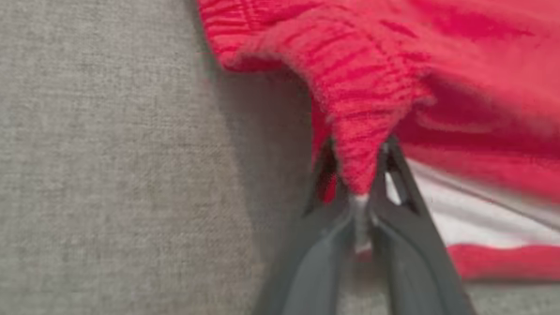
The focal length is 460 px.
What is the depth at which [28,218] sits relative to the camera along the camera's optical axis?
11.9 centimetres

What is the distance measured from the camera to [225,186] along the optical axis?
5.40 inches

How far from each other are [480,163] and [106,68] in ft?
0.403

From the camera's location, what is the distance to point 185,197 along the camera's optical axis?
5.20 inches

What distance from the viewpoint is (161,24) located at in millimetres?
167

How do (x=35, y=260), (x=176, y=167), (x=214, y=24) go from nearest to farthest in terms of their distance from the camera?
1. (x=35, y=260)
2. (x=176, y=167)
3. (x=214, y=24)

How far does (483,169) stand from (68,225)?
0.395ft

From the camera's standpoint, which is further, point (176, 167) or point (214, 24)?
point (214, 24)

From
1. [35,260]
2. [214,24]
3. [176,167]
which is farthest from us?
[214,24]

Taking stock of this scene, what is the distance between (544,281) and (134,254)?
5.24 inches

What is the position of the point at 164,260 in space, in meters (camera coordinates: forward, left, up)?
(0.122, 0.027, -0.025)

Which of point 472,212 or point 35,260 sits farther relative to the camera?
point 472,212

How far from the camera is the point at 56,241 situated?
118 mm

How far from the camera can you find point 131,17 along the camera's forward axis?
0.543 ft

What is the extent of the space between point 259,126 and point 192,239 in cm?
4.3

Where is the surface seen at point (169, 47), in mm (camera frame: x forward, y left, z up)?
(162, 37, 38)

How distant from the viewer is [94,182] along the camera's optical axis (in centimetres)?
12.8

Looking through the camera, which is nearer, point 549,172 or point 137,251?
point 137,251

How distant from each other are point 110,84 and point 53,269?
0.056 metres

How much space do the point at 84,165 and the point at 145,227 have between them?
0.077 feet

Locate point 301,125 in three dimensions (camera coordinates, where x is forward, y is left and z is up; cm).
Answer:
(15.8, -0.7, 1.1)

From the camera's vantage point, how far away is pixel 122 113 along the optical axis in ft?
0.466

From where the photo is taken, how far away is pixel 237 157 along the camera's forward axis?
14.4 centimetres
